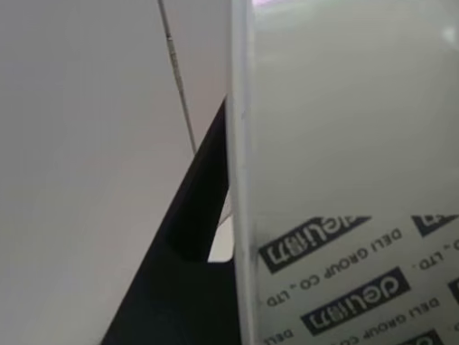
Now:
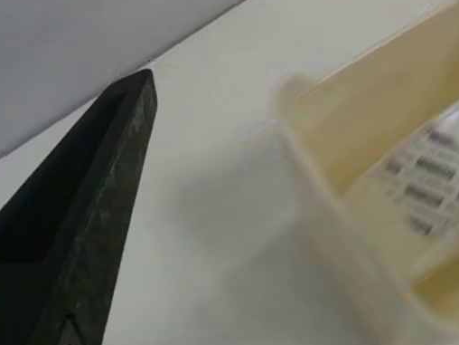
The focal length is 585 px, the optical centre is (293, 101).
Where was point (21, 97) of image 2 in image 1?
out of view
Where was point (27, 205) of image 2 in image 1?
on the gripper
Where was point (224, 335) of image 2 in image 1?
out of view
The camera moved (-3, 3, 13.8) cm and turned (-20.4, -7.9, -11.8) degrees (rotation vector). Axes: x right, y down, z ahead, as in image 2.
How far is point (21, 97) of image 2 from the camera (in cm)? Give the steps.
Same point in image 1: out of view, so can't triangulate
Estimated depth ≈ 31.9 cm
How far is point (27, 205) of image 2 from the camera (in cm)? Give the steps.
Same point in image 1: it moves with the camera, so can't triangulate
Estimated depth ≈ 8.5 cm
